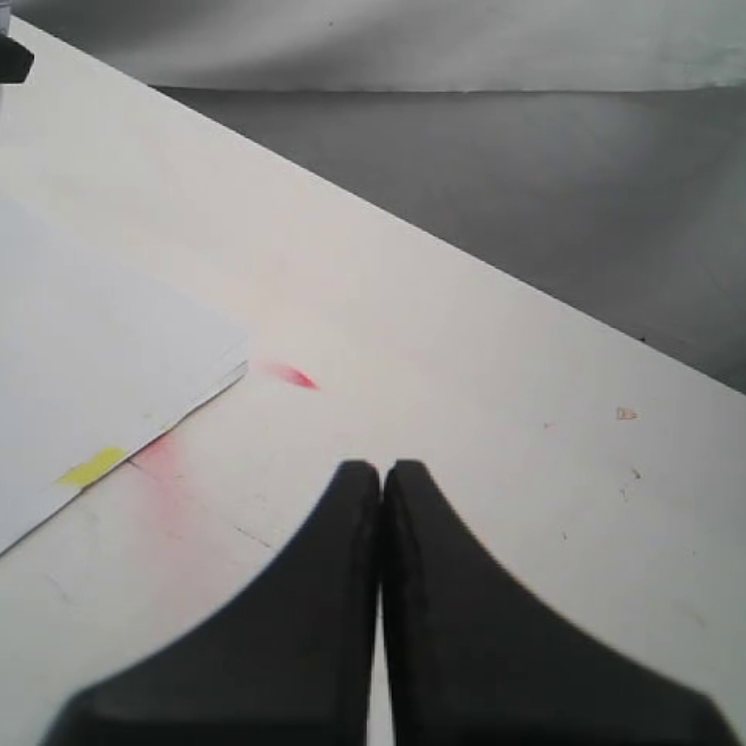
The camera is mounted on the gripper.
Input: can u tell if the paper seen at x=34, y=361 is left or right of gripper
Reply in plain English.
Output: From what I can see, left.
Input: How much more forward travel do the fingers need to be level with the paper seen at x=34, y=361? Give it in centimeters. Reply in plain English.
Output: Approximately 25.2 centimeters.
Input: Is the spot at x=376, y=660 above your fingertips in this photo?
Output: No.
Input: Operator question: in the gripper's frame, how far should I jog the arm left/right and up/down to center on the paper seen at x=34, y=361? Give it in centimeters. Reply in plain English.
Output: The gripper should go 16.3 centimeters left and 6.7 centimeters down.
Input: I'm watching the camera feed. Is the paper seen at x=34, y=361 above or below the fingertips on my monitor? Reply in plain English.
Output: In the photo, the paper seen at x=34, y=361 is above the fingertips.
